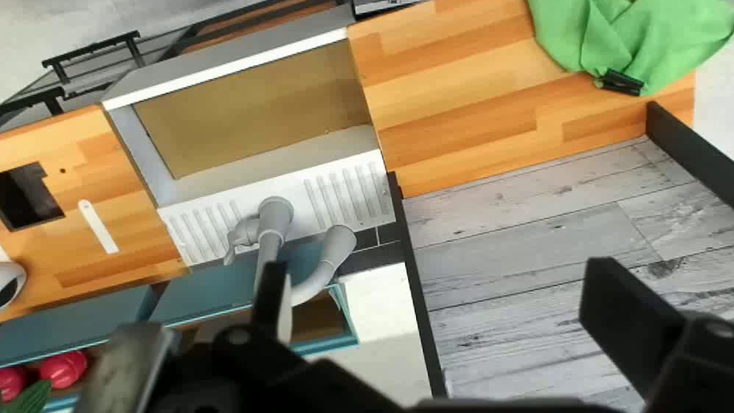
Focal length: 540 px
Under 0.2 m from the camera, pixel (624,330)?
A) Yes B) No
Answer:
A
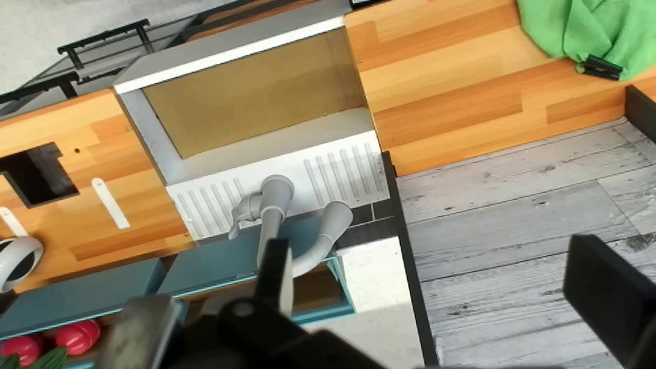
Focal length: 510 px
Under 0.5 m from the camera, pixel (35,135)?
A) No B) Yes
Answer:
A
